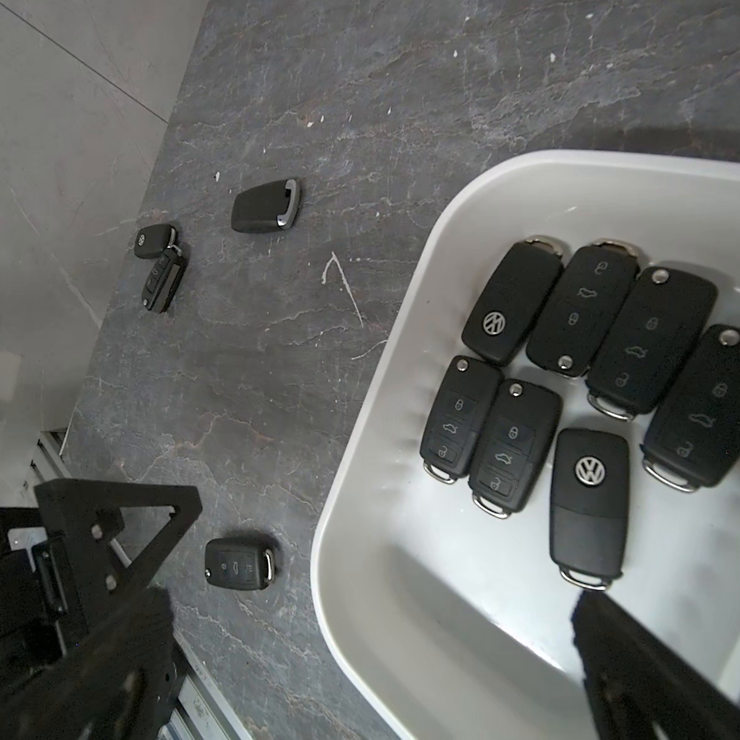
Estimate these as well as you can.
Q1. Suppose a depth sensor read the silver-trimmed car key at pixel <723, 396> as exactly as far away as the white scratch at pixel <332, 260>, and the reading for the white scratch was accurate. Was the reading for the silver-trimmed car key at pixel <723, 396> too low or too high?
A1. Too high

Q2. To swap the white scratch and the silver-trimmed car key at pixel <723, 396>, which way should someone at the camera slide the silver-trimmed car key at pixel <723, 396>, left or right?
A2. Left

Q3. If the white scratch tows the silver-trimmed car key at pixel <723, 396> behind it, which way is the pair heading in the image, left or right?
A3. Left

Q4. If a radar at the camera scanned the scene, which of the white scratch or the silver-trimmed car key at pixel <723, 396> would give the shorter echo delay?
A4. The silver-trimmed car key

